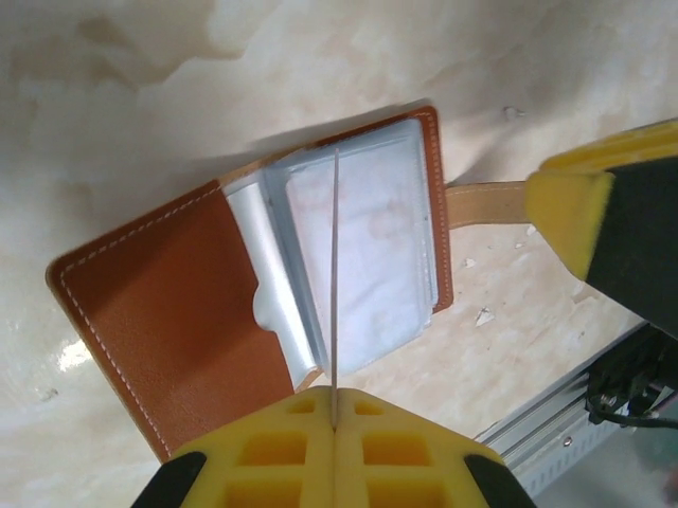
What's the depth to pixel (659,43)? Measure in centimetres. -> 24.0 cm
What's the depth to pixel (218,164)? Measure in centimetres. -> 14.6 cm
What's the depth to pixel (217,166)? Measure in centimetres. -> 14.7 cm
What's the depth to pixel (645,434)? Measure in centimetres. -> 45.1 cm
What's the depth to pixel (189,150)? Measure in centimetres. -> 14.0 cm
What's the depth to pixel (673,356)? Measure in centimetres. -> 36.4 cm
